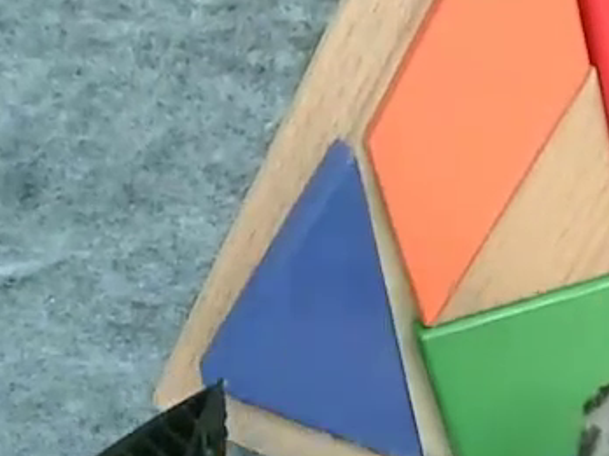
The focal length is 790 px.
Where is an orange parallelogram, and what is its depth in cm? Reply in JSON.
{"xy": [478, 103], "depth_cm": 12.3}
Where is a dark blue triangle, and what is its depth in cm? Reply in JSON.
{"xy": [321, 329], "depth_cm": 14.1}
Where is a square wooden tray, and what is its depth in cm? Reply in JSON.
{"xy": [312, 103], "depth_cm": 12.7}
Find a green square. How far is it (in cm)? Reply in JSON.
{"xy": [522, 373], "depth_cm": 14.0}
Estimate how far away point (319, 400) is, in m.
0.147
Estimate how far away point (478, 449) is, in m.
0.147
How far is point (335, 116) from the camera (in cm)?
12.9
